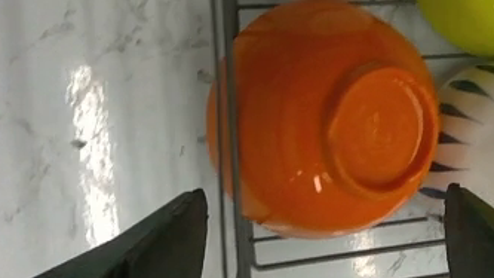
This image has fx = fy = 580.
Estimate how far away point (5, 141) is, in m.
0.291
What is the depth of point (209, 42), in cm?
30.9
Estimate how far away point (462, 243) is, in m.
0.130
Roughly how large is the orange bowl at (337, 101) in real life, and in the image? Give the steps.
Physical span ~ 10.3 cm
Edges: (332, 1), (341, 233)
Span in pixels = sqrt((341 - 332)**2 + (233 - 1)**2) = 232 px
